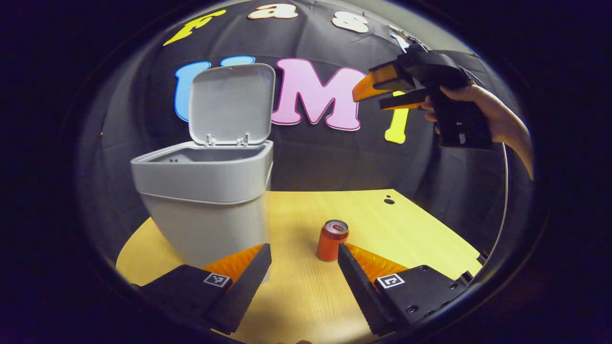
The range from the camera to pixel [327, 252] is 0.31 metres.
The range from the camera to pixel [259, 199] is 0.16 metres.
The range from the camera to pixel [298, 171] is 0.63 metres.
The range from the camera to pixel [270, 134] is 0.53 metres.
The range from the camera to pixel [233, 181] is 0.13 metres.
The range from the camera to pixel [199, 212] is 0.13 metres.
